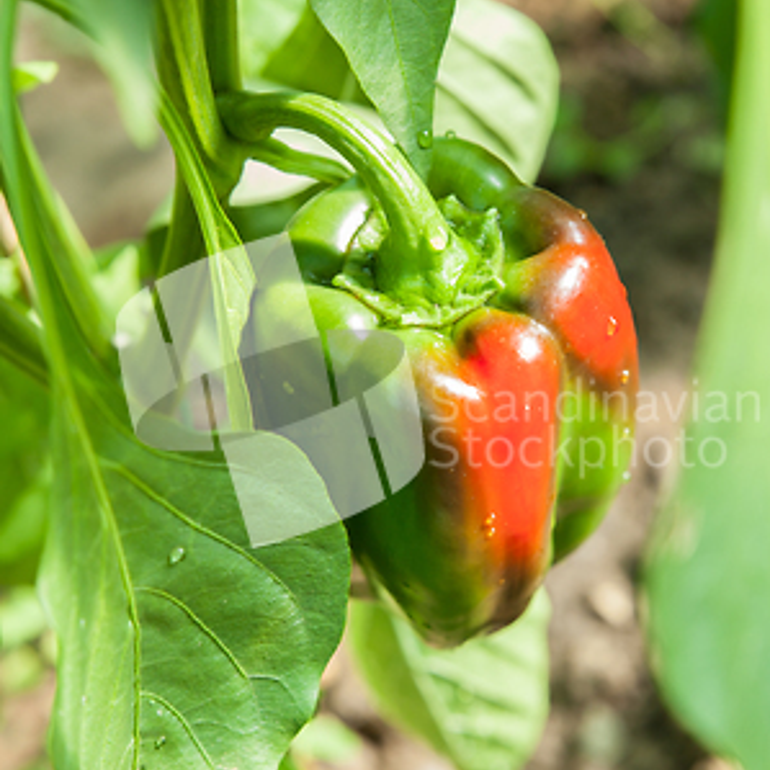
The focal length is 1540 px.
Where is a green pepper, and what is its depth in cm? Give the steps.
Pixel: (472, 372)
Opposite edges: (436, 140), (518, 614)
Apparent size = √((518 − 436)² + (614 − 140)²) = 481 px
Physical size ≈ 8.9 cm
Depth = focal length × physical size / apparent size = 1540 × 8.9 / 481 = 28.5 cm
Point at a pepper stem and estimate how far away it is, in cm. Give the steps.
Pixel: (382, 176)
Opposite edges: (225, 93), (459, 276)
Apparent size = √((459 − 225)² + (276 − 93)²) = 297 px
Physical size ≈ 5.2 cm
Depth = focal length × physical size / apparent size = 1540 × 5.2 / 297 = 27.0 cm
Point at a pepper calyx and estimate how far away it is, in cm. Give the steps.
Pixel: (428, 287)
Opposite edges: (338, 287), (503, 253)
Apparent size = √((503 − 338)² + (287 − 253)²) = 168 px
Physical size ≈ 3.1 cm
Depth = focal length × physical size / apparent size = 1540 × 3.1 / 168 = 28.4 cm
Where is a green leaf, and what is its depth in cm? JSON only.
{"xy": [176, 660], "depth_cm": 25.5}
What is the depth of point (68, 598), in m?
0.276
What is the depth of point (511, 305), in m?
0.289
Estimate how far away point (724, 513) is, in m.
0.361
